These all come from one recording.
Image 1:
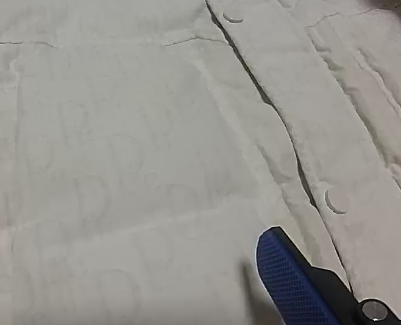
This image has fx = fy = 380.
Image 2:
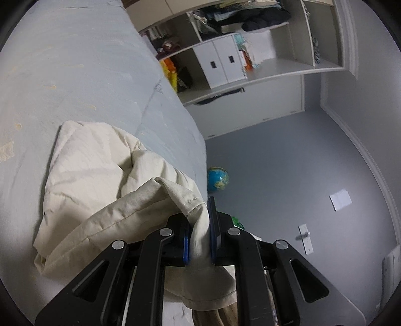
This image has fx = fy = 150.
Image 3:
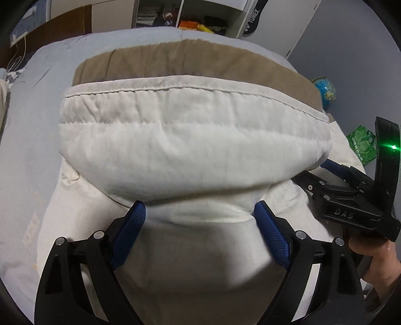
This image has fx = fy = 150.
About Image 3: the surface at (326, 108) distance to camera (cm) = 103.8
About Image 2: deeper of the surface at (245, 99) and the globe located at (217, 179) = surface at (245, 99)
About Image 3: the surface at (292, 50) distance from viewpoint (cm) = 140.8
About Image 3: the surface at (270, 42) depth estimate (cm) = 136.2
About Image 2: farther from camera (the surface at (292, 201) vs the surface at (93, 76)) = surface at (292, 201)
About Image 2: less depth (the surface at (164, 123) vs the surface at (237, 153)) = surface at (164, 123)
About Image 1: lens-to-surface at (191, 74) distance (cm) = 20.6
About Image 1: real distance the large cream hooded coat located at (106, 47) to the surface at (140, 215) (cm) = 11.1
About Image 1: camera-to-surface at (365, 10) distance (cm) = 27.3
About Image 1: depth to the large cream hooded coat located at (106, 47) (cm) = 20.7
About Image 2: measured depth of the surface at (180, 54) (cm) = 143.2
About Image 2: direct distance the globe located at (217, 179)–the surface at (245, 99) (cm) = 125.4
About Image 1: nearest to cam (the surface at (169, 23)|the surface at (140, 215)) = surface at (140, 215)
